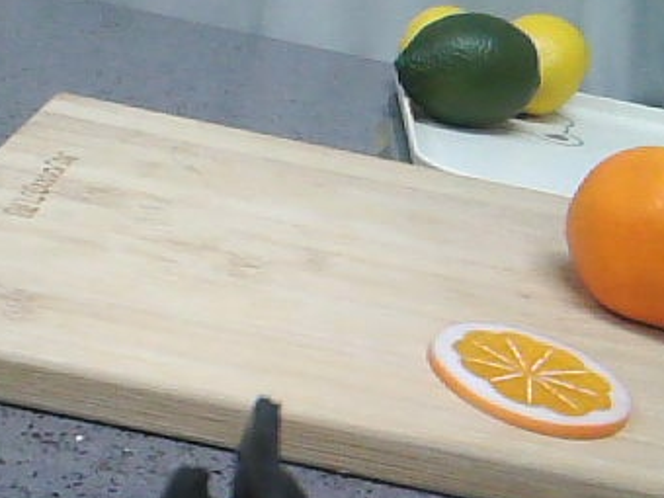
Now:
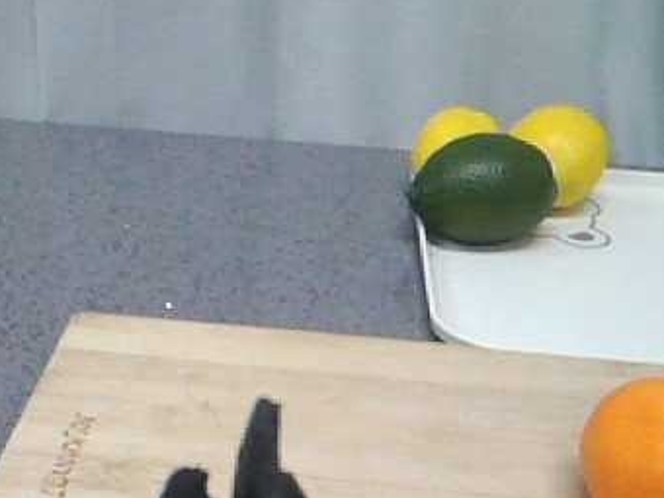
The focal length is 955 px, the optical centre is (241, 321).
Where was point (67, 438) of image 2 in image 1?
[48, 165]
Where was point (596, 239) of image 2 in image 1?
[570, 140]
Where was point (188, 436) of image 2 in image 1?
[172, 183]
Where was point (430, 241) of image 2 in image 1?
[414, 112]
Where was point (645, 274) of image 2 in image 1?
hidden
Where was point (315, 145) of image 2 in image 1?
[299, 45]
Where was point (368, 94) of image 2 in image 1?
[357, 0]
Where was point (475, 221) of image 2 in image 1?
[460, 96]
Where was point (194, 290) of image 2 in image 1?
[177, 112]
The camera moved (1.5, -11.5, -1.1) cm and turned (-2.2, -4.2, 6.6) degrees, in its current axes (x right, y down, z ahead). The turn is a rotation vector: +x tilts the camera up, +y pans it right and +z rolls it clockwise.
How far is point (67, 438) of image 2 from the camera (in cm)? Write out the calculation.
Match in image 1: (48, 165)
Lens distortion: small
Corrected for the turn = (48, 165) rotated by (2.2, 4.2, -6.6) degrees = (100, 149)
Parallax in y = 149 - 438 = -289 px
Pixels from centre = 149 - 321 = -172 px
Depth = (focal length * move down - pixels from centre * move ahead) / parallax = (955 * (-11.5) - (-172) * (-1.1)) / (-289) = (-10982.5 - 189.2) / (-289) = -11171.7 / (-289) = 38.7 cm
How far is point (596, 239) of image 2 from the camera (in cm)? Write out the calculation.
Match in image 1: (570, 140)
Lens distortion: small
Corrected for the turn = (570, 140) rotated by (2.2, 4.2, -6.6) degrees = (627, 54)
Parallax in y = 54 - 239 = -185 px
Pixels from centre = 54 - 321 = -267 px
Depth = (focal length * move down - pixels from centre * move ahead) / parallax = (955 * (-11.5) - (-267) * (-1.1)) / (-185) = (-10982.5 - 293.7) / (-185) = -11276.2 / (-185) = 61.0 cm
